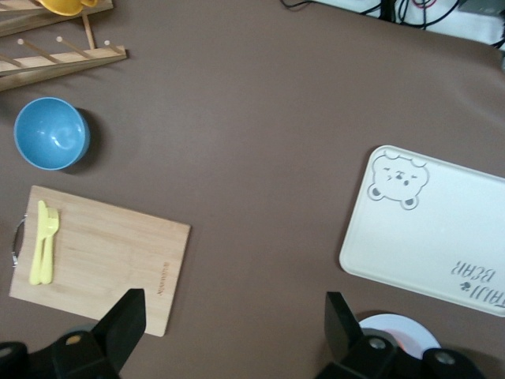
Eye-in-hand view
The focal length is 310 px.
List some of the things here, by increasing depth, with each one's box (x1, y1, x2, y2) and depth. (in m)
1. wooden rack: [0, 0, 127, 92]; 0.574 m
2. blue bowl: [14, 97, 90, 171]; 0.601 m
3. white round plate: [359, 313, 440, 359]; 0.609 m
4. yellow fork: [40, 207, 59, 284]; 0.613 m
5. white rectangular tray: [339, 146, 505, 317]; 0.614 m
6. yellow knife: [29, 201, 47, 285]; 0.614 m
7. wooden cutting board: [9, 186, 190, 336]; 0.618 m

